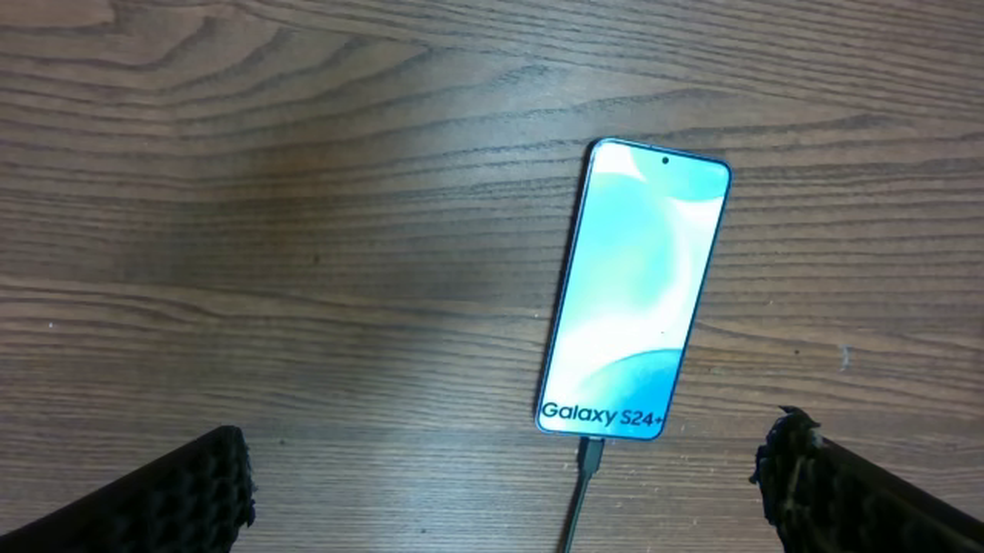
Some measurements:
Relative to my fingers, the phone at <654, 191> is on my right.
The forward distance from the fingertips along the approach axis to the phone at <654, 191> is 0.17 metres.
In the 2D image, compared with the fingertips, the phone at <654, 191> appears higher.
